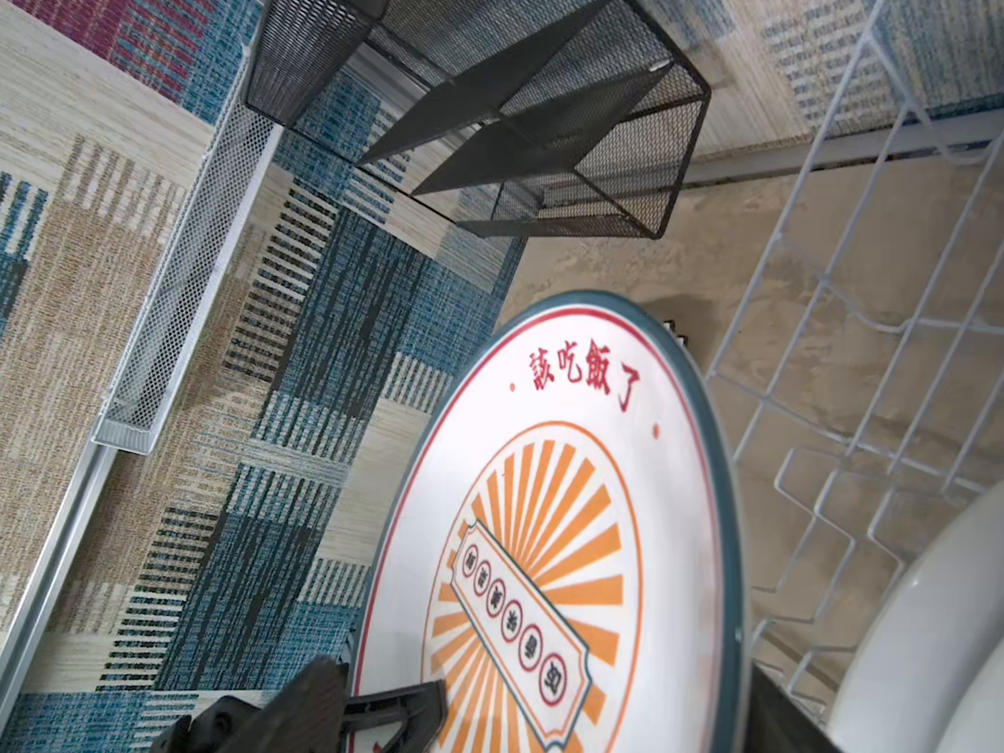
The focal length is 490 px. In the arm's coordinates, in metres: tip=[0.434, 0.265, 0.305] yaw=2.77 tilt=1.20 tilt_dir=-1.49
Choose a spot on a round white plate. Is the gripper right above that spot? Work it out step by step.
Round white plate: pixel (559, 588)
Spot straight below the gripper: (604, 693)
Gap right in the picture ~ -0.019 m
Gap up in the picture ~ 0.026 m
Picture right, in the arm's axes = (cos(yaw), sin(yaw)) = (cos(2.77), sin(2.77)) = (-0.932, 0.363)
Picture up, in the arm's axes = (-sin(yaw), cos(yaw)) = (-0.363, -0.932)
Move = gap right * picture right + gap up * picture up = -0.019 * (-0.932, 0.363) + 0.026 * (-0.363, -0.932) = (0.008, -0.031) m
New position = tip + move = (0.434, 0.265) + (0.008, -0.031) = (0.442, 0.234) m
Distance to move = sqrt(0.008**2 + (-0.031)**2) = 0.032 m
Lined up (within 0.02 m)? 0.032 >= 0.02, so no
